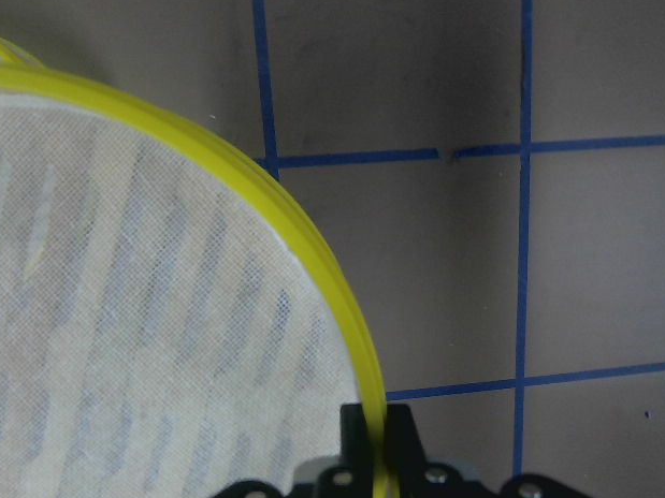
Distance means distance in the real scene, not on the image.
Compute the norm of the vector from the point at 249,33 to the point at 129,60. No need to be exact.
~0.10m
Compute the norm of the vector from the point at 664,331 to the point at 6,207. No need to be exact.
~0.58m
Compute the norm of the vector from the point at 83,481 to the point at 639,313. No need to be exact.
~0.52m
